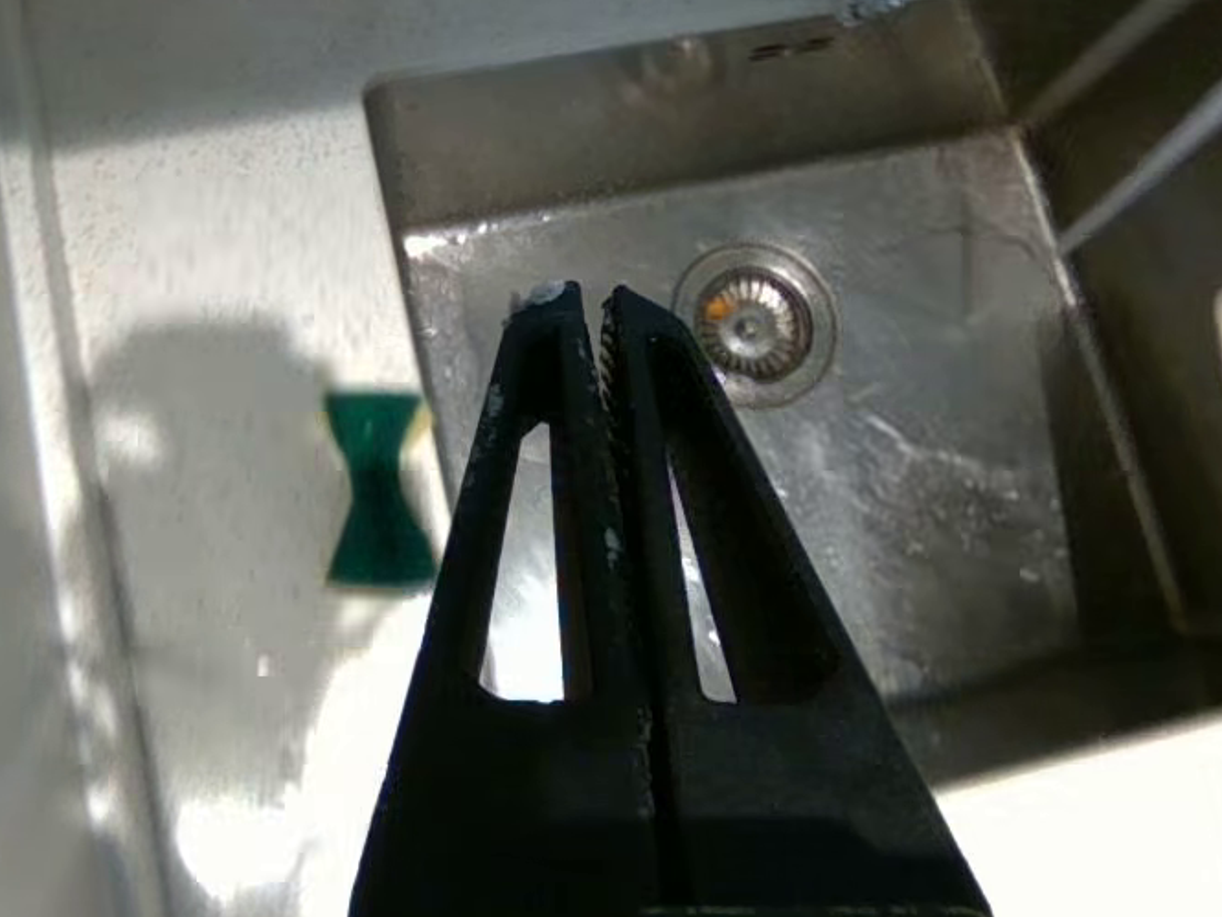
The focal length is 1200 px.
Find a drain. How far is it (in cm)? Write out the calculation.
Position in the image: (756, 305)
Edge pixels: (718, 251), (806, 389)
Size in the image = sqrt((806 - 718)^2 + (389 - 251)^2) = 164 px
Physical size ≈ 11.6 cm
Distance = focal length * physical size / size in the image = 1200 * 11.6 / 164 = 84.9 cm
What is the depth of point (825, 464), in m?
0.82
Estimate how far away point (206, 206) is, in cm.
64.4
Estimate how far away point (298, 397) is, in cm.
62.1
